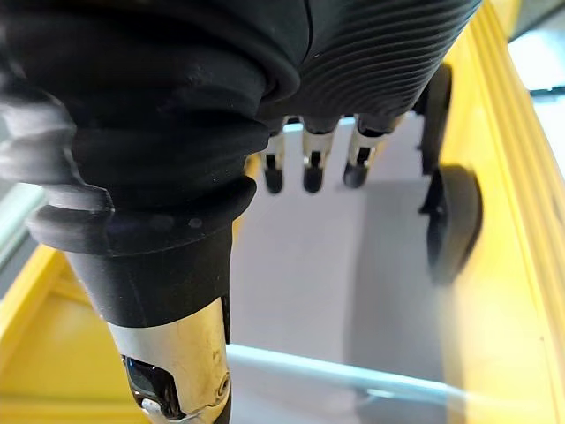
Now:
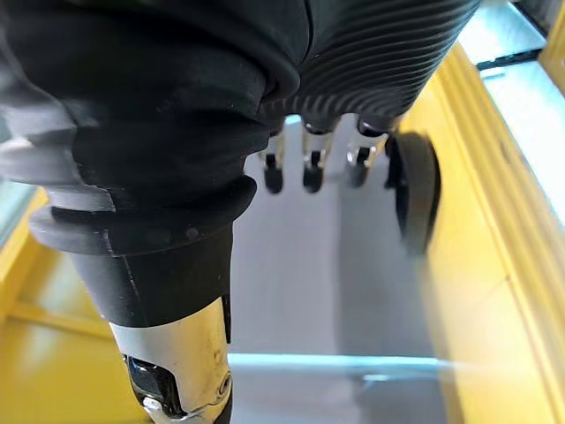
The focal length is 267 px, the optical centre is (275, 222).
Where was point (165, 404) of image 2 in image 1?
on the gripper
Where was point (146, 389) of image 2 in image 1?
on the gripper
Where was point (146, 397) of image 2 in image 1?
on the gripper
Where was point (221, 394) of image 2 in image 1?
on the gripper
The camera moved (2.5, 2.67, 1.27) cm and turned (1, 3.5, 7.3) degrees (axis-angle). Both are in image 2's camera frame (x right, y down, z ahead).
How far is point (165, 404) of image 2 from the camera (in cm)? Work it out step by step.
Match in image 1: it moves with the camera, so can't triangulate
Estimated depth ≈ 8.7 cm
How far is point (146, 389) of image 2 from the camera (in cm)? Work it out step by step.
Match in image 1: it moves with the camera, so can't triangulate
Estimated depth ≈ 8.6 cm
